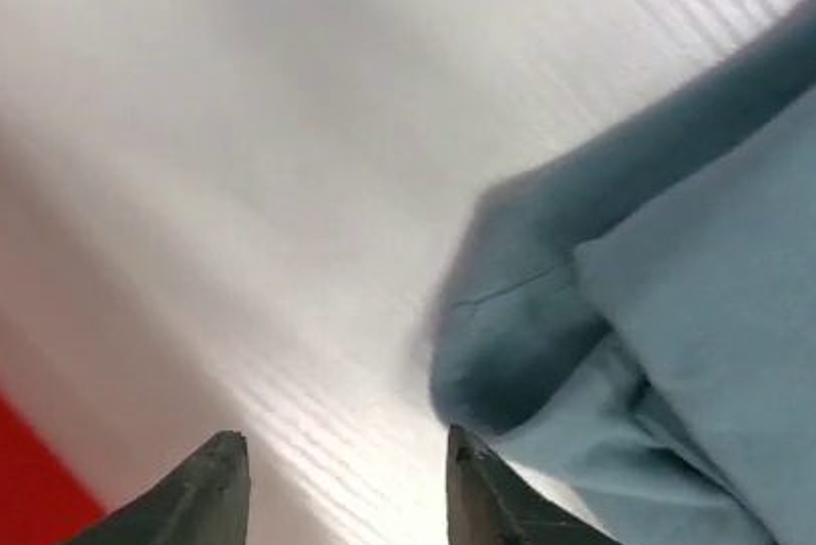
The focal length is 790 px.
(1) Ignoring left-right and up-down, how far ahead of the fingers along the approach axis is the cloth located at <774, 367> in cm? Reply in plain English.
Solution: Approx. 3.6 cm.
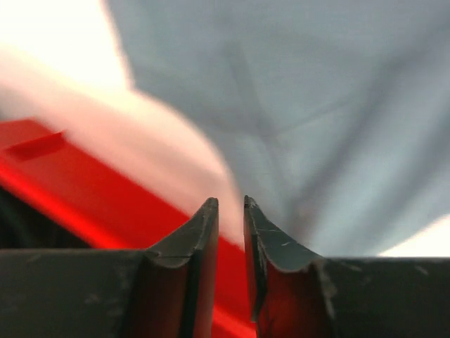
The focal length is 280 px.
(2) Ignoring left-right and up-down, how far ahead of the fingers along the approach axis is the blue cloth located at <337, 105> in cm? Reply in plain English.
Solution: Approx. 5.7 cm.
